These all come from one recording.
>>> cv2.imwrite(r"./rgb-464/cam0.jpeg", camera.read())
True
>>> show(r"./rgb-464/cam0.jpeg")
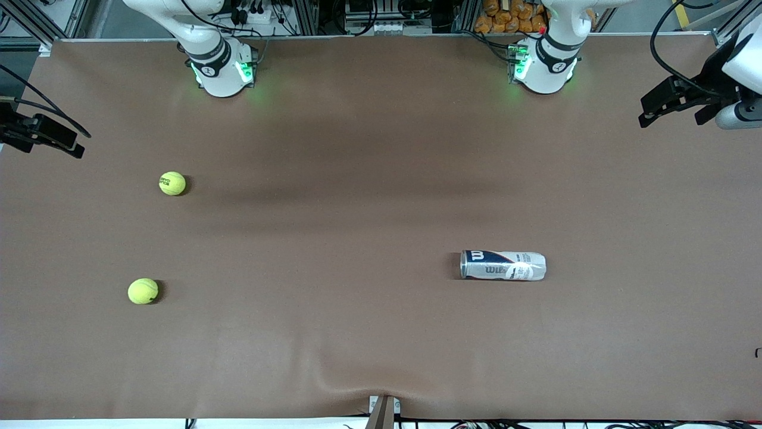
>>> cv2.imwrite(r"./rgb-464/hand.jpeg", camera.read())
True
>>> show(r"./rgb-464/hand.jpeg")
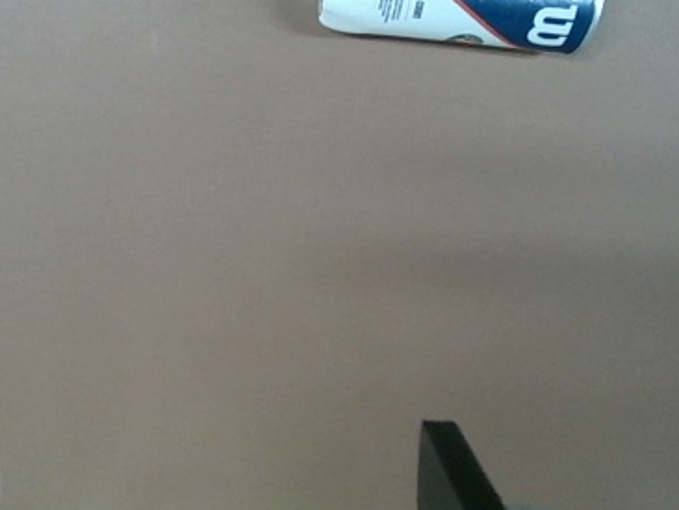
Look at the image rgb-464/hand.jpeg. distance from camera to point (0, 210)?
62.1cm
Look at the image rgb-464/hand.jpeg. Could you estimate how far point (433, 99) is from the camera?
63.6cm
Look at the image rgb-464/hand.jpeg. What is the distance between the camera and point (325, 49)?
61.3cm
